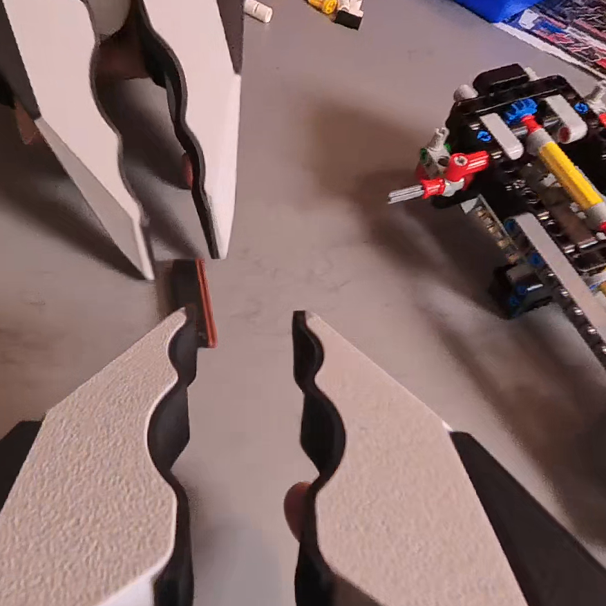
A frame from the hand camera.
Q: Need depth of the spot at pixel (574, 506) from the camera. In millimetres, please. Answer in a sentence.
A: It's roughly 201 millimeters from the lens.
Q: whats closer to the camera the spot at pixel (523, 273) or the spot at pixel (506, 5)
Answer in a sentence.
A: The spot at pixel (523, 273) is nearer the lens.
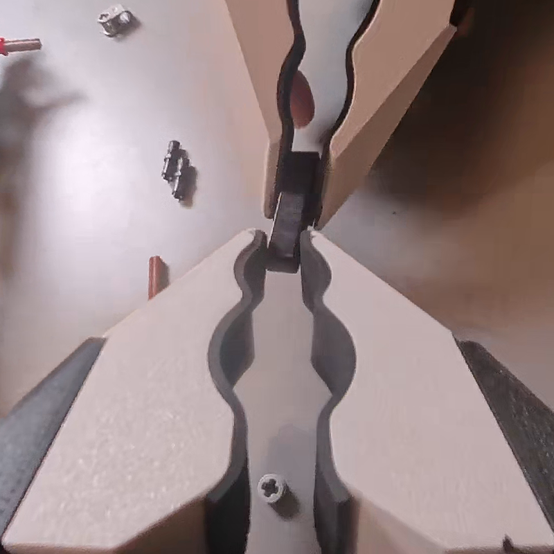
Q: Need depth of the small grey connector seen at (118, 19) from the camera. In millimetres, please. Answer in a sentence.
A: It's roughly 262 millimeters from the lens.
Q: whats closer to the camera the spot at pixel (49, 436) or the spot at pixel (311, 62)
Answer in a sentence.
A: The spot at pixel (49, 436) is nearer the lens.
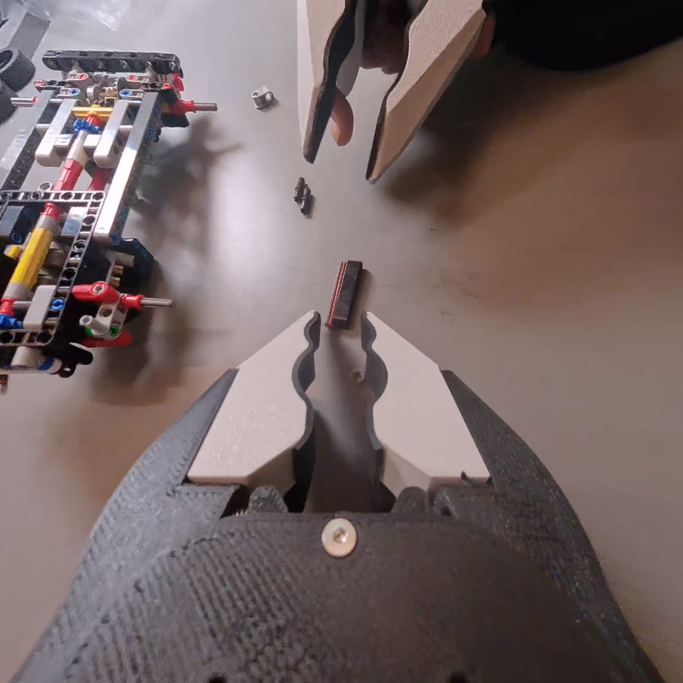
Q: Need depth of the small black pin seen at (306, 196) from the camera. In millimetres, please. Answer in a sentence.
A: It's roughly 181 millimeters from the lens.
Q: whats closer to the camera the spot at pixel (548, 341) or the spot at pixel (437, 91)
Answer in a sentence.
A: The spot at pixel (437, 91) is nearer the lens.
